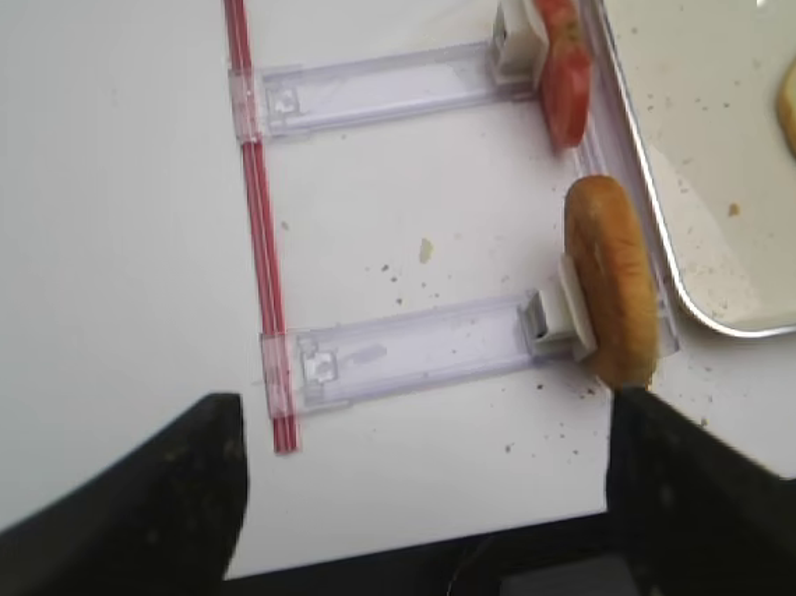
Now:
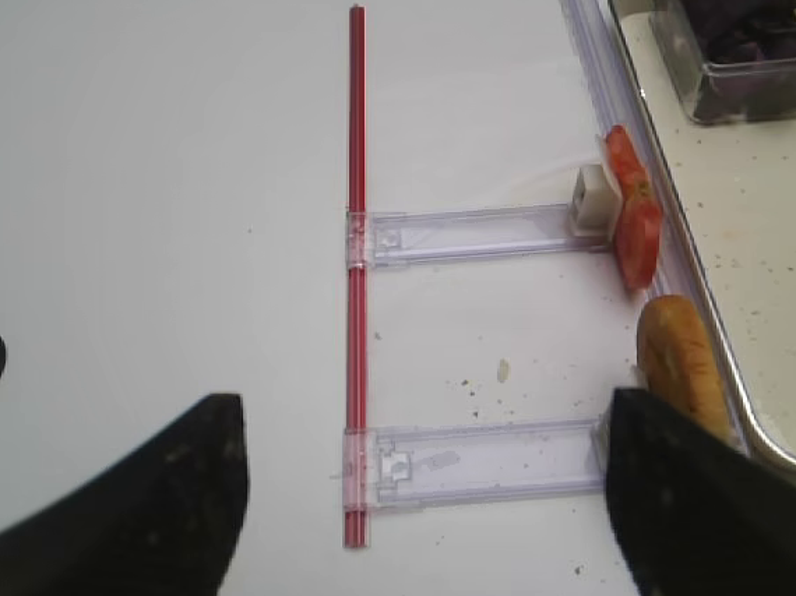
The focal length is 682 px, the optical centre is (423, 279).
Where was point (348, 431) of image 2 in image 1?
[265, 336]
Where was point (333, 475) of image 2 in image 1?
[254, 381]
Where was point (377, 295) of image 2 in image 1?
[278, 173]
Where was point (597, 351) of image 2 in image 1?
[523, 219]
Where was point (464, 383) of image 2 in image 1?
[384, 268]
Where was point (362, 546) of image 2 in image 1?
[293, 450]
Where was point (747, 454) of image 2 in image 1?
[671, 318]
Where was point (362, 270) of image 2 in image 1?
[257, 144]
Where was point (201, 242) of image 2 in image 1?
[58, 122]
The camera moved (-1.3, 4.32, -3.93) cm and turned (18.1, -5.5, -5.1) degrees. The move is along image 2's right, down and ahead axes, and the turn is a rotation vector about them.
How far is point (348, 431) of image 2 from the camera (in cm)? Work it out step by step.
Match in image 1: (265, 336)
Lens distortion: small
Corrected for the turn = (265, 336) rotated by (-18.1, 5.5, 5.1) degrees = (309, 550)
Disparity in y = 550 - 431 = 119 px
Pixels from centre = 550 - 279 = 271 px
Depth = (focal length * move down - pixels from centre * move ahead) / disparity = (682 * 4.32 - 271 * (-3.93)) / 119 = (2946.24 - (-1065.03)) / 119 = 4011.27 / 119 = 33.7 cm
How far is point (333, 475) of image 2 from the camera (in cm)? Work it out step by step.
Match in image 1: (254, 381)
Lens distortion: small
Corrected for the turn = (254, 381) rotated by (-18.1, 5.5, 5.1) degrees = (290, 601)
Disparity in y = 601 - 475 = 126 px
Pixels from centre = 601 - 279 = 322 px
Depth = (focal length * move down - pixels from centre * move ahead) / disparity = (682 * 4.32 - 322 * (-3.93)) / 126 = (2946.24 - (-1265.46)) / 126 = 4211.7 / 126 = 33.4 cm
